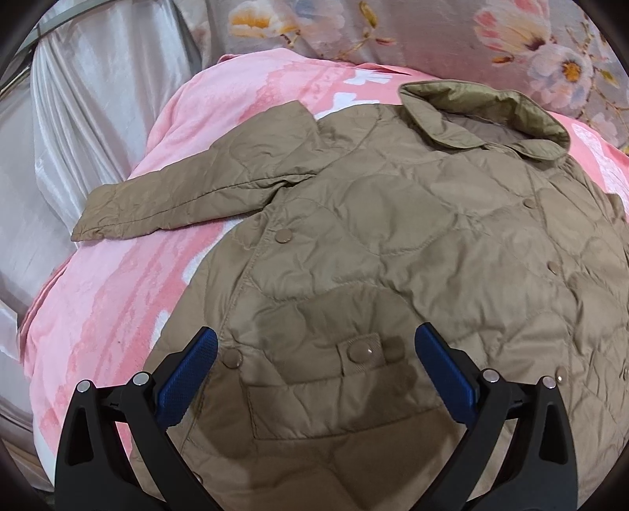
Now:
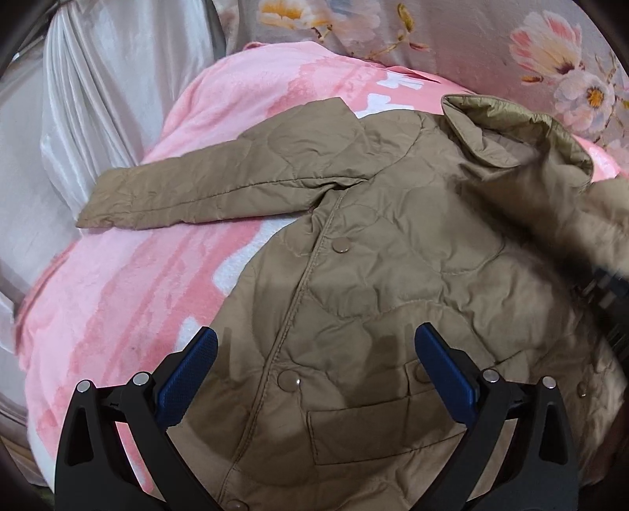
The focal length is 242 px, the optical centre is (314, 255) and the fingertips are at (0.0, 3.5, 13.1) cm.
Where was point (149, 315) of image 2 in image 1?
[132, 312]
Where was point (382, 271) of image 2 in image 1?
[317, 256]
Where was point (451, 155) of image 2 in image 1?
[406, 142]
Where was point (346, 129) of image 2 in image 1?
[300, 130]
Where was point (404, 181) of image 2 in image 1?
[351, 172]
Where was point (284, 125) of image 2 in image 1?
[244, 132]
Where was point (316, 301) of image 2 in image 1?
[256, 287]
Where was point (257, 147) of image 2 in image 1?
[221, 155]
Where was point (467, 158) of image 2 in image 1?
[426, 144]
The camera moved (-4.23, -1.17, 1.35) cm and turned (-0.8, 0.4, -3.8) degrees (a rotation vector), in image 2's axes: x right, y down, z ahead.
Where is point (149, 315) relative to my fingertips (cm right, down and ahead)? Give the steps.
In image 1: (132, 312)
Lens distortion: too large to triangulate
Estimated depth ≈ 18.0 cm
Right of the camera ≈ -15.1 cm
Down from the camera ≈ 5.5 cm
Offset = (right, down, depth) - fingertips = (-15.1, 5.5, 18.0) - (0.0, 3.5, 13.1) = (-15.1, 2.0, 4.9) cm
Would the fingertips close on that exact spot? no
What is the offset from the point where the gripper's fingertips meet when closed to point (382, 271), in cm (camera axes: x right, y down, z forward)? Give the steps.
In image 1: (317, 256)
Lens distortion: small
With the camera's turn undone = (317, 256) rotated by (0.8, -0.4, 3.8) degrees = (315, 253)
Disparity in x = 315 - 382 = -67 px
Pixels from centre = 315 - 314 = 1 px
Depth = (focal length * move right - pixels from centre * move ahead) / disparity = (242 * (-4.23) - 1 * 1.35) / (-67) = (-1023.66 - 1.35) / (-67) = -1025.01 / (-67) = 15.3 cm
Right of the camera ≈ 4.4 cm
Down from the camera ≈ 1.1 cm
Offset = (right, down, depth) - fingertips = (4.4, 1.1, 15.3) - (0.0, 3.5, 13.1) = (4.4, -2.4, 2.2) cm
Would the fingertips close on that exact spot? no
